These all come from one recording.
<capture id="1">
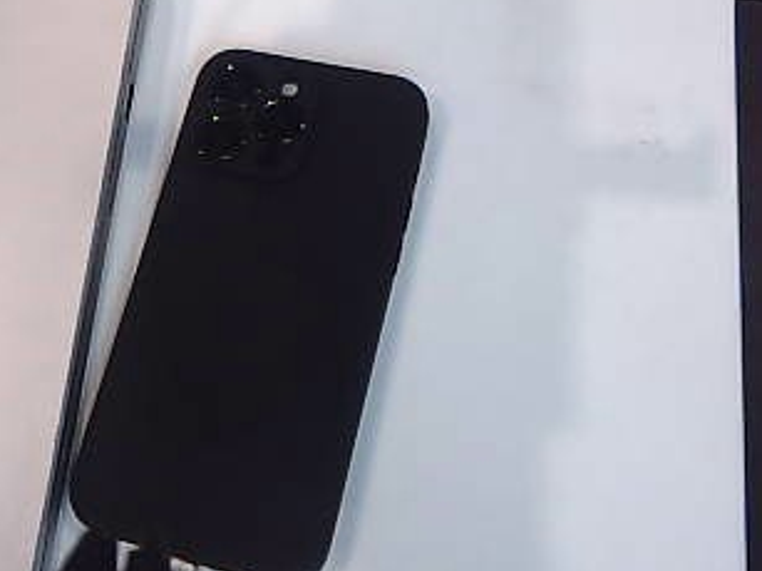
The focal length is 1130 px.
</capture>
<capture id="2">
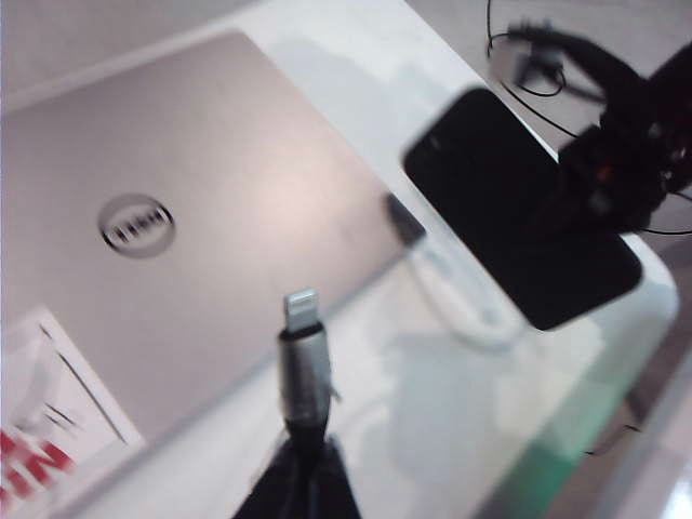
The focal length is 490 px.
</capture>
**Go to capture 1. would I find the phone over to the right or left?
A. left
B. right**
A

